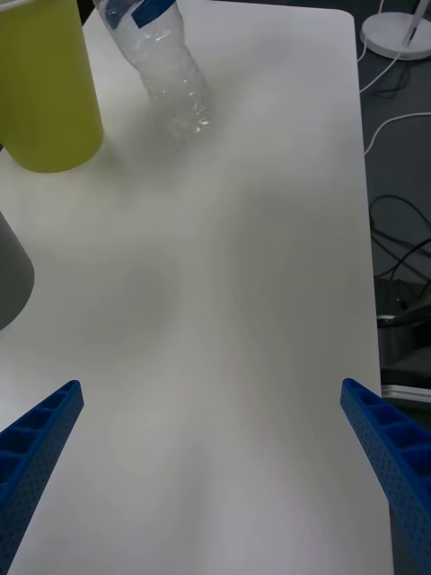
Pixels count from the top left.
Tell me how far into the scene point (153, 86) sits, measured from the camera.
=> approx. 50.8 centimeters
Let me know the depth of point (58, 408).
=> approx. 15.6 centimeters
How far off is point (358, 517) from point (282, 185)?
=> approx. 41.3 centimeters
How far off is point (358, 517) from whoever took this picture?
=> approx. 32.0 centimeters
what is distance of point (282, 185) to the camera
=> approx. 51.8 centimeters
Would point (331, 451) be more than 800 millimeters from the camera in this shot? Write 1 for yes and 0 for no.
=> 0
